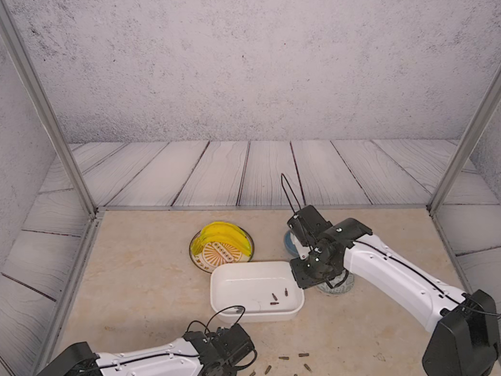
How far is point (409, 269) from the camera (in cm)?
54.5
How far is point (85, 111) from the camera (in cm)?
100.3
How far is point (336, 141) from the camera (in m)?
1.08
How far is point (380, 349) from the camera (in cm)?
91.8
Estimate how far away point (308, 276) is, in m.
0.78
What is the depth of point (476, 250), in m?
1.06
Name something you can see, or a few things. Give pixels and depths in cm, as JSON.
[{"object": "yellow banana bunch", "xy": [217, 231], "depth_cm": 109.3}]
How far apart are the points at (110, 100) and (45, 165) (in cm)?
26.0
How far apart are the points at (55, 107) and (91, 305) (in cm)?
54.8
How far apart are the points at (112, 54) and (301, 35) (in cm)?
46.2
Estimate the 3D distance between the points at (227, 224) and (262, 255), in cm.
14.0
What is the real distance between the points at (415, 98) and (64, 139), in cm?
99.4
